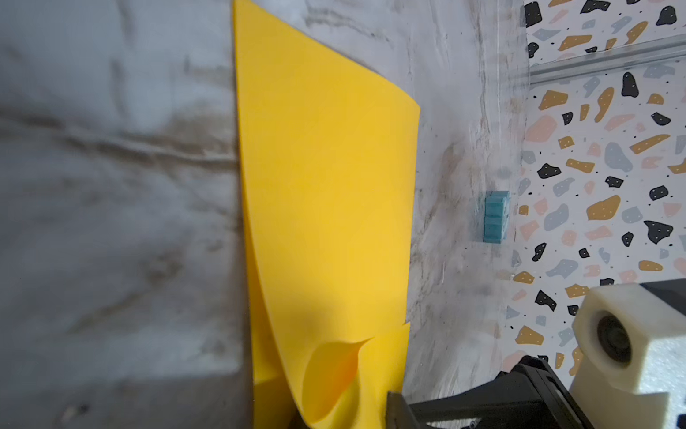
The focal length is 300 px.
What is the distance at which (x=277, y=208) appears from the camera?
3.28 inches

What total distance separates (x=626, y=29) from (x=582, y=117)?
0.146m

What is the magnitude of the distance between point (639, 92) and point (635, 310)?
721 mm

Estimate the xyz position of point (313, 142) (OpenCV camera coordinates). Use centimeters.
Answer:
(-0.9, -2.0, 9.4)

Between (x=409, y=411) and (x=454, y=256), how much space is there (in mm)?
175

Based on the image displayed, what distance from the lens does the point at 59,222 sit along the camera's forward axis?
49mm

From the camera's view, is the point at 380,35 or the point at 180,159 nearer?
the point at 180,159

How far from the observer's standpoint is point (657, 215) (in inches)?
21.62

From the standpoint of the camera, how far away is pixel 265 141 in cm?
8.0

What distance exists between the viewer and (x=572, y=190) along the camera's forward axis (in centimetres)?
62.5

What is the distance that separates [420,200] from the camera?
17.1cm

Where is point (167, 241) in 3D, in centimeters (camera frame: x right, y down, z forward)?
(-3.5, 0.5, 6.2)

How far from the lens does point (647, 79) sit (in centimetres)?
58.4

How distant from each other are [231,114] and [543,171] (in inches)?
29.73

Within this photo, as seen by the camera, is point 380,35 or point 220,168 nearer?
point 220,168

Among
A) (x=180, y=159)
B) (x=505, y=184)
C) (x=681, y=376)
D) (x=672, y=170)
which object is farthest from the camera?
(x=672, y=170)

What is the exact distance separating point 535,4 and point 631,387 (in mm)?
616

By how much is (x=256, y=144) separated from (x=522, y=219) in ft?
2.392

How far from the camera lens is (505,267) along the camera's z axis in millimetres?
522

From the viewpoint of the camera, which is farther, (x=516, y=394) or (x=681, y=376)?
(x=516, y=394)

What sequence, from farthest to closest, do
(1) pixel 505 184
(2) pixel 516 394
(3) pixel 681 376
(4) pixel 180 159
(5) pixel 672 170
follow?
(5) pixel 672 170, (1) pixel 505 184, (2) pixel 516 394, (3) pixel 681 376, (4) pixel 180 159

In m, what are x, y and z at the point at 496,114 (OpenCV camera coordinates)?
(0.177, -0.106, 0.348)

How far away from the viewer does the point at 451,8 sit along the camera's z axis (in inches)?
7.89
